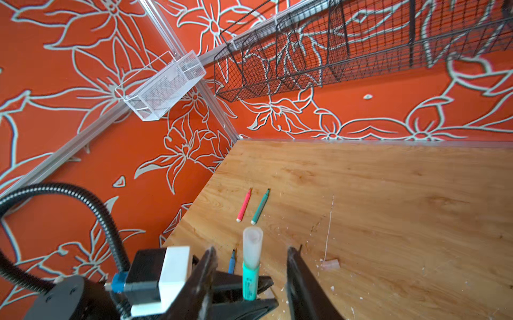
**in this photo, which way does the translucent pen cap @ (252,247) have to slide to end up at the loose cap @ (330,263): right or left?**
Right.

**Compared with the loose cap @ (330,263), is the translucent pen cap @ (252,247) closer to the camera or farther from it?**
Closer.

